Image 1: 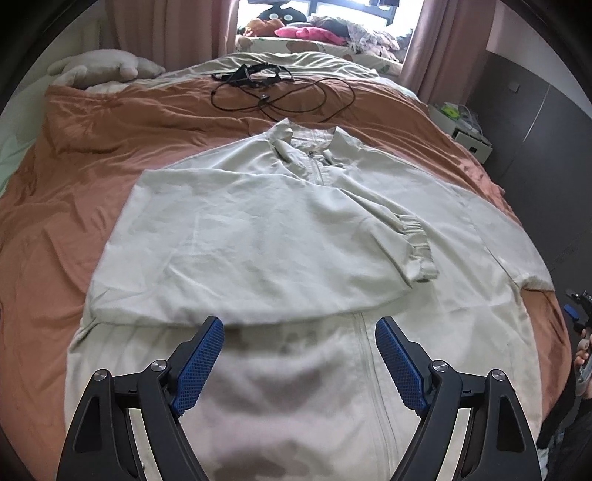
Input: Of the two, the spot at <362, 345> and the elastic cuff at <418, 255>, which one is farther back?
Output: The elastic cuff at <418, 255>.
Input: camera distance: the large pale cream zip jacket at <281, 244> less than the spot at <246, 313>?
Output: nope
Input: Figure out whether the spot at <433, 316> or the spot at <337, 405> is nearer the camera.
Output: It's the spot at <337, 405>.
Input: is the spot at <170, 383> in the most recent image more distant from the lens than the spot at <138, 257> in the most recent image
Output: nope
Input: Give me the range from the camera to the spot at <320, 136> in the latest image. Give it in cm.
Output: The depth is 44.7 cm.
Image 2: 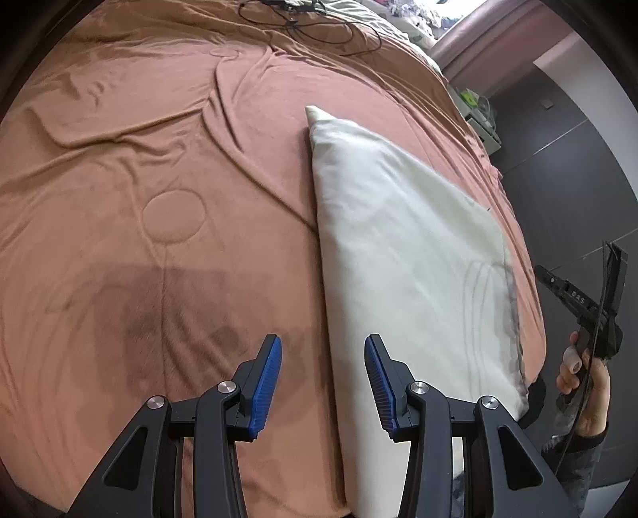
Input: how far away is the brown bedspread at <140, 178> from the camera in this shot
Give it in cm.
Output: Maybe 15.8 cm.
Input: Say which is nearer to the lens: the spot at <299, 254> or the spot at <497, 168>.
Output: The spot at <299, 254>, by the look of it.
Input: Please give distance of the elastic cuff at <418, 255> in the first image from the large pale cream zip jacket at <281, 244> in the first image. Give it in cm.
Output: Somewhere around 17.6 cm.
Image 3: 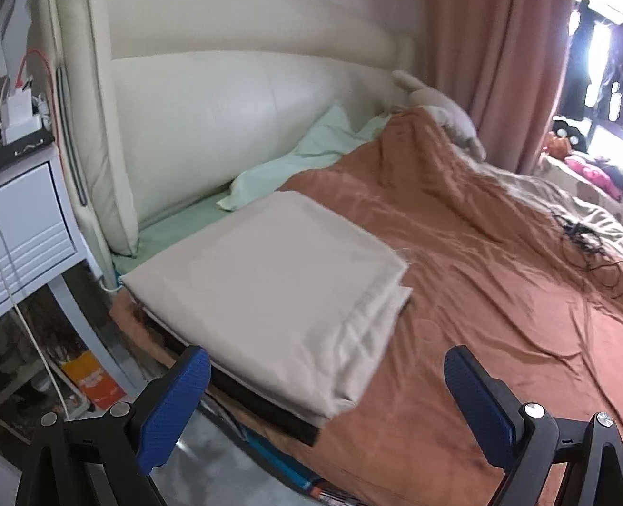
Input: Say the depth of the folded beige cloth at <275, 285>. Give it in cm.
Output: 34.1 cm or so.
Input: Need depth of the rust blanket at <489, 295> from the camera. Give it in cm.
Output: It's about 55.5 cm away.
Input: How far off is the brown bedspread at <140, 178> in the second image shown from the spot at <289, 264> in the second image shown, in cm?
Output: Somewhere around 15.6 cm.
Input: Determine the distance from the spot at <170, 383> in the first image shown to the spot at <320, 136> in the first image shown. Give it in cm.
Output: Approximately 50.1 cm.
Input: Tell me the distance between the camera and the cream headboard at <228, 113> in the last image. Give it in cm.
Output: It's 63.7 cm away.
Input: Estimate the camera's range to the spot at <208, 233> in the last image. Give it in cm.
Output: It's 40.9 cm away.
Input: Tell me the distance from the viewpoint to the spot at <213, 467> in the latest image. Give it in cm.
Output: It's about 55.5 cm away.
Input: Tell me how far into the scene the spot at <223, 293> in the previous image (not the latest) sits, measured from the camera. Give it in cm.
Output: Estimated at 16.9 cm.
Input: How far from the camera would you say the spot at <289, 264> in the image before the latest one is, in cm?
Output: I'd say 19.9 cm.
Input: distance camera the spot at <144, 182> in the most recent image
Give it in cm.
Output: Depth: 52.6 cm.
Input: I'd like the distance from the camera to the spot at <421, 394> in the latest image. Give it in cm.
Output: Close to 35.3 cm.
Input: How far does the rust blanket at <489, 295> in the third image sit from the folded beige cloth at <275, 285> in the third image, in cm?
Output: Roughly 48.6 cm in a straight line.
